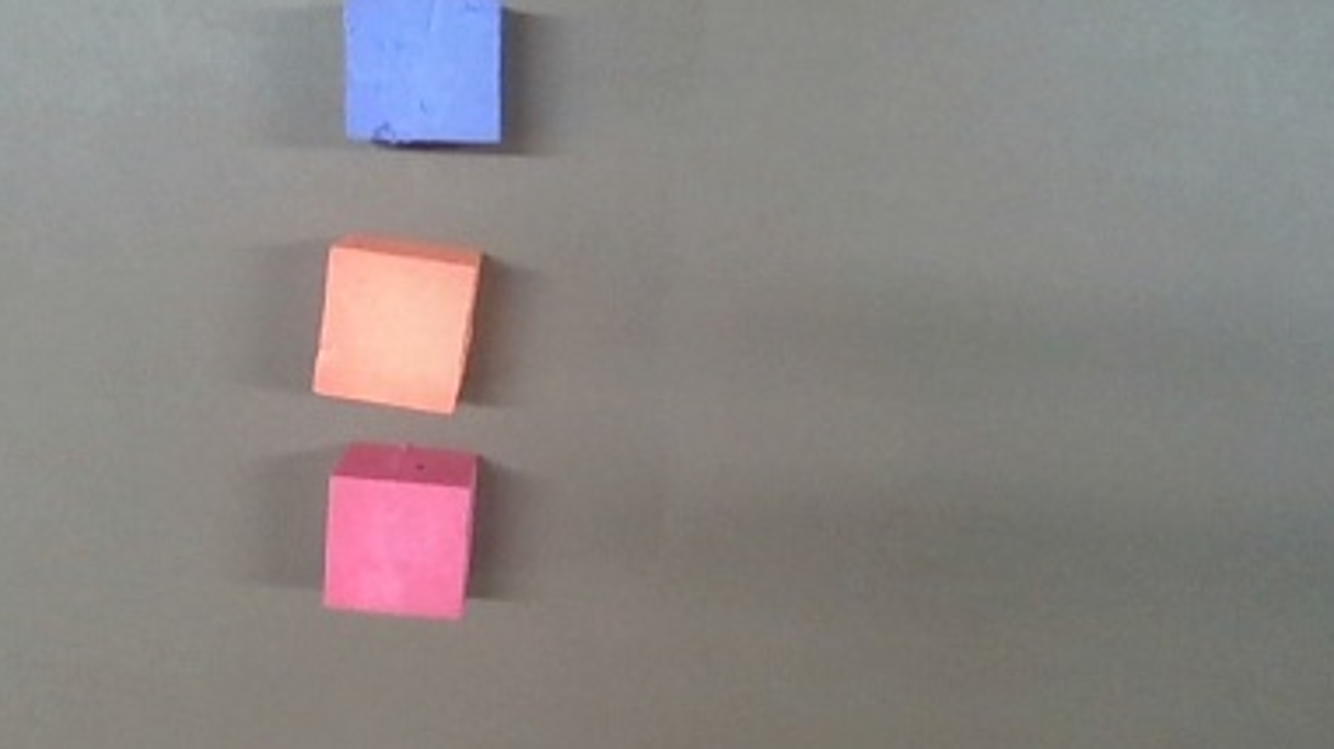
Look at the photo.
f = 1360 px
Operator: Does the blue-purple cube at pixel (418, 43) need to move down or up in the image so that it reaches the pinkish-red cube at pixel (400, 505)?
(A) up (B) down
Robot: (B)
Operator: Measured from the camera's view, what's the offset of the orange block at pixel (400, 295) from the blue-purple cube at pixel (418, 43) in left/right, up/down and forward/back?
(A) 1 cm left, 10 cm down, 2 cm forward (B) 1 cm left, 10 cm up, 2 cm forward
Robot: (A)
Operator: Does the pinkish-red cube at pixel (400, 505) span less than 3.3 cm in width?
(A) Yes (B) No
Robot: (B)
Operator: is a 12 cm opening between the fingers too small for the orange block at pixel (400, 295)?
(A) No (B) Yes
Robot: (A)
